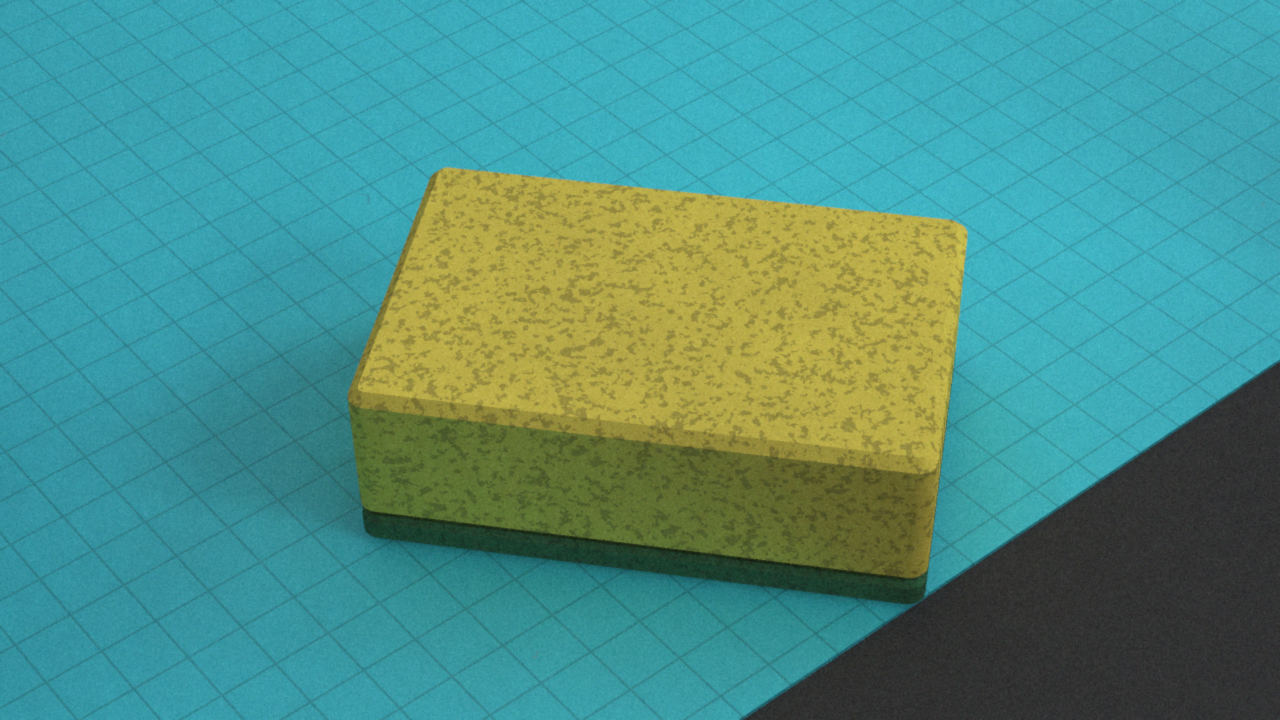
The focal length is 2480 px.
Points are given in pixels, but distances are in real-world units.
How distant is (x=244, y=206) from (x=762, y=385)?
0.146 m

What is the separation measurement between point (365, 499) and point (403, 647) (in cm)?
2.9

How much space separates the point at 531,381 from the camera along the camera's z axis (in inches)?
16.99

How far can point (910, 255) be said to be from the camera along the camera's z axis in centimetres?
45.5

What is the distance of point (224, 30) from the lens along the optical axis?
57.1cm

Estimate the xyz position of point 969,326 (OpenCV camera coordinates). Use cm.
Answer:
(6.6, -0.7, 49.4)

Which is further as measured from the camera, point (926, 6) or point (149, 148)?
point (926, 6)

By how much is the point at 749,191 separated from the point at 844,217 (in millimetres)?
65

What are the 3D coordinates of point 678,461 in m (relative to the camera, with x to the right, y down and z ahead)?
(0.007, 0.017, 0.425)

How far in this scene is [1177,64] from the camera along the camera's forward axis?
0.557 metres

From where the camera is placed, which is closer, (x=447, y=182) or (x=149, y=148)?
(x=447, y=182)

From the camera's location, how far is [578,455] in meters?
0.428

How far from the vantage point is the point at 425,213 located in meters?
0.465

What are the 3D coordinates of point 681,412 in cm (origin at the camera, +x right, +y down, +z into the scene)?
(0.7, 0.9, 42.5)

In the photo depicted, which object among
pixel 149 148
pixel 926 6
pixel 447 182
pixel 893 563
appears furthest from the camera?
pixel 926 6

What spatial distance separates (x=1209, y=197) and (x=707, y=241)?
0.126m

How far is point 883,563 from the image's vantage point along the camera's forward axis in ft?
1.421

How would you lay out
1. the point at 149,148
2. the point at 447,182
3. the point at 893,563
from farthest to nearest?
the point at 149,148 > the point at 447,182 > the point at 893,563

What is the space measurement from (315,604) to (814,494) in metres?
0.092

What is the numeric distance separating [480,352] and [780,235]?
0.205ft

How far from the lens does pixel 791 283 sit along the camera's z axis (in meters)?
0.449

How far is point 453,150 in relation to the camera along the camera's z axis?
537 millimetres
